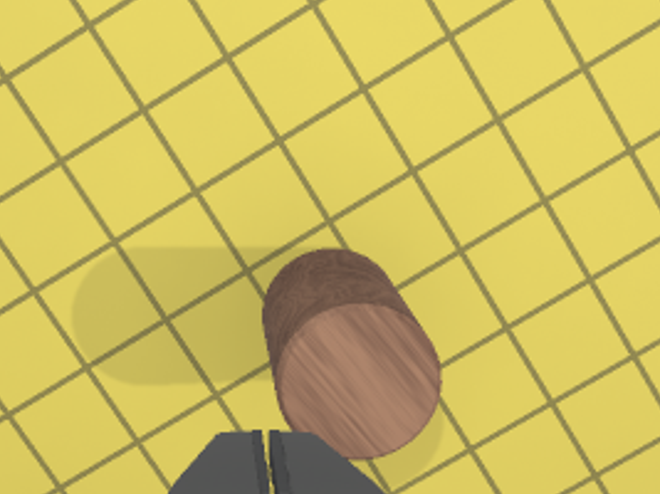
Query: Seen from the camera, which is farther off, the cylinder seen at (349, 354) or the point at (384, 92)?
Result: point at (384, 92)
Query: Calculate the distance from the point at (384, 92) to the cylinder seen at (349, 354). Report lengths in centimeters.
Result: 6.8
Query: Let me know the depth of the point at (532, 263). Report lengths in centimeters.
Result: 24.4
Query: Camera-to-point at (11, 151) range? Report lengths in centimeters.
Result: 21.8
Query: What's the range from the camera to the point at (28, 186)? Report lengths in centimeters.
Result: 22.1
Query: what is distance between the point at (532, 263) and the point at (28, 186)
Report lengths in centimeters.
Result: 12.9
